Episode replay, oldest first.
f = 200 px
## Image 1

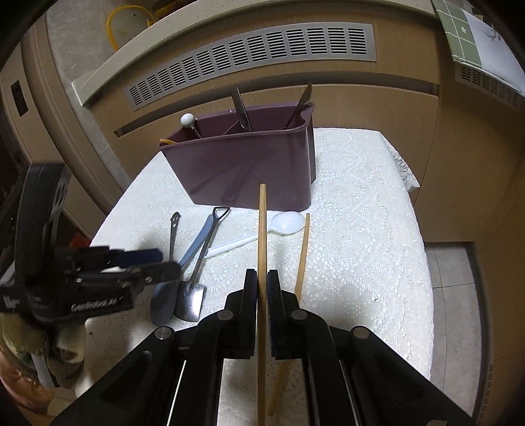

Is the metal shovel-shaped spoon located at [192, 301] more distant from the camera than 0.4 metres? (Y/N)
N.
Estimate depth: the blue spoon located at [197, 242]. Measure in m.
0.236 metres.
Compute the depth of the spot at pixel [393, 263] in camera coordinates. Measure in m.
0.165 metres.
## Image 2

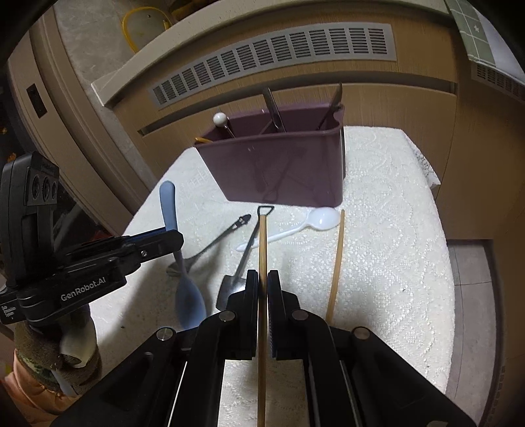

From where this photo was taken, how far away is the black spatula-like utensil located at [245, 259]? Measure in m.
0.233 metres.
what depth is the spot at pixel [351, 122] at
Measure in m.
0.362 metres.
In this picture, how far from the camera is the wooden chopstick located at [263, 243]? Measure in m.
0.148 metres.
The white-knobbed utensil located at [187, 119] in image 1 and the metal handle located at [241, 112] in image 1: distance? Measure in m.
0.080 metres.
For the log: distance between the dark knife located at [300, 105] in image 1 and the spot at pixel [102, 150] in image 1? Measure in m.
0.672 metres.
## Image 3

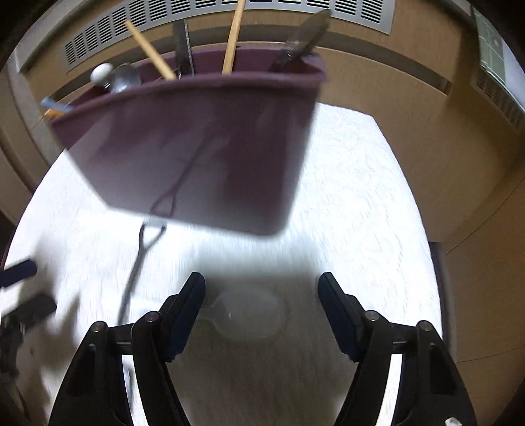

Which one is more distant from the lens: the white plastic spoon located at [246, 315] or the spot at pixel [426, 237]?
The spot at pixel [426, 237].
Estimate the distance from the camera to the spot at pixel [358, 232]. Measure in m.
0.141 metres.
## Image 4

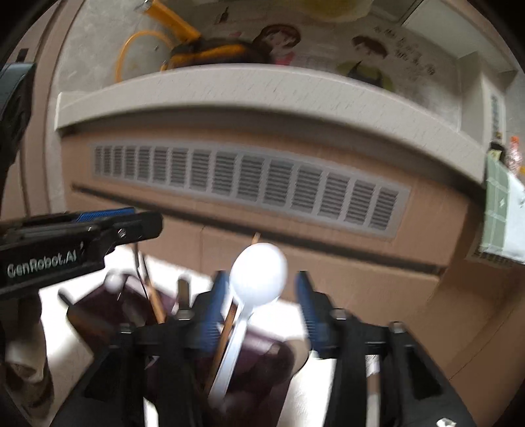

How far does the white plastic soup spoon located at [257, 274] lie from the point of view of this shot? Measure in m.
0.130 metres.
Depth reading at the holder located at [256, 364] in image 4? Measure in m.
0.127 metres.
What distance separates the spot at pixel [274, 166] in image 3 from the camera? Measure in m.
0.083 metres.
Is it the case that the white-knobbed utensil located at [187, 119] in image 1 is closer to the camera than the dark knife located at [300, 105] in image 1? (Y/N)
N.
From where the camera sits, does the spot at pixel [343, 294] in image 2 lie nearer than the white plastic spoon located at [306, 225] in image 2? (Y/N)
Y.
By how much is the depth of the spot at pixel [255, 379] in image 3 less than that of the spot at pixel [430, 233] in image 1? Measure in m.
0.440 metres.
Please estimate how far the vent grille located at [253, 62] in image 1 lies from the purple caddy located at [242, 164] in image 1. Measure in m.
0.266 metres.
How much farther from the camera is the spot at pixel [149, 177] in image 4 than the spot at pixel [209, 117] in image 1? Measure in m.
0.044 metres.
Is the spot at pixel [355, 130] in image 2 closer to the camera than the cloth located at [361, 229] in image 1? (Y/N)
N.
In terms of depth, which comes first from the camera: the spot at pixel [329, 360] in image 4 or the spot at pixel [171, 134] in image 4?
The spot at pixel [329, 360] in image 4.
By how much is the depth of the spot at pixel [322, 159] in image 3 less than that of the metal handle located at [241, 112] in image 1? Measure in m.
0.044 metres.
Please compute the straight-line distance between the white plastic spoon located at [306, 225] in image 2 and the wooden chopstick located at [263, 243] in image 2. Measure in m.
0.104 metres.
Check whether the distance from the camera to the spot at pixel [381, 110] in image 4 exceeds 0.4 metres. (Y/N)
N.
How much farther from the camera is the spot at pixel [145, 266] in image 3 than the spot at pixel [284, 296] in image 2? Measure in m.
0.035 metres.
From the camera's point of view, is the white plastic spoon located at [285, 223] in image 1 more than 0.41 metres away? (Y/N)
N.
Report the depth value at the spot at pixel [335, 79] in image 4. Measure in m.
0.176 metres.
